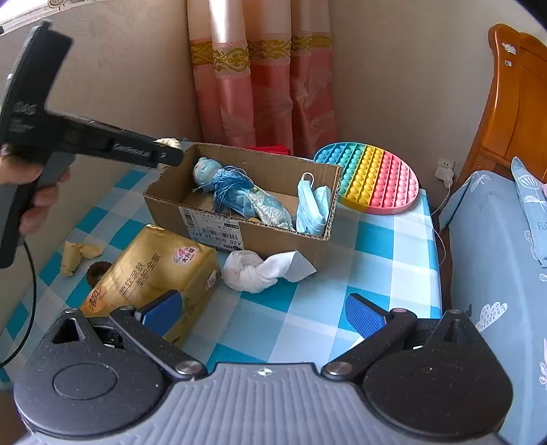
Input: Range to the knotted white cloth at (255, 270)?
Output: 262 mm
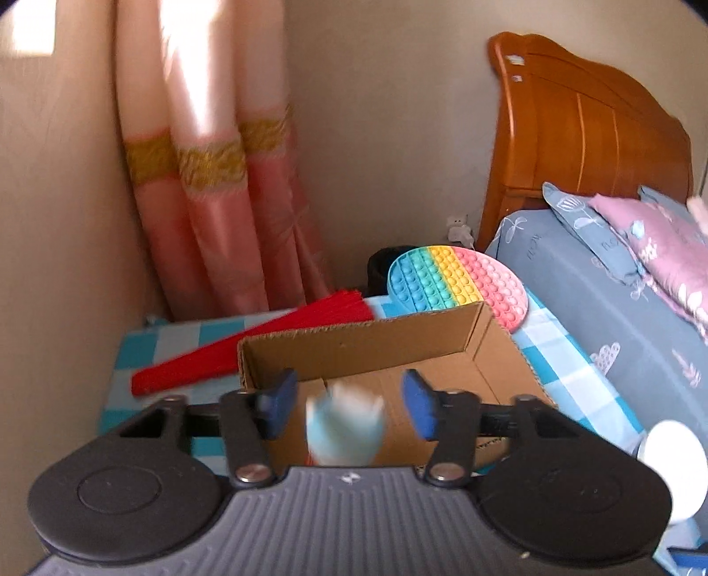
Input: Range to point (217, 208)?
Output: 357 mm
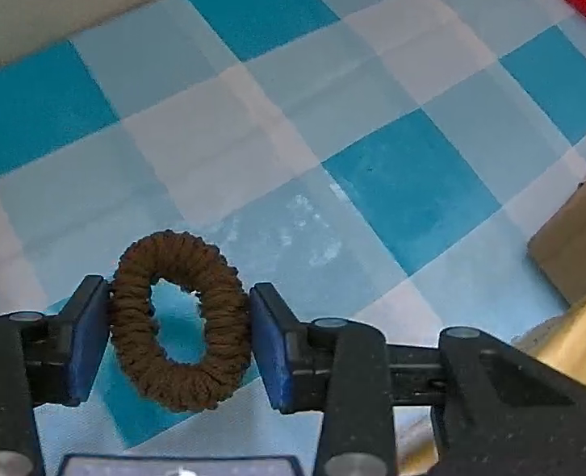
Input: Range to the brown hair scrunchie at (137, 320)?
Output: 132 mm
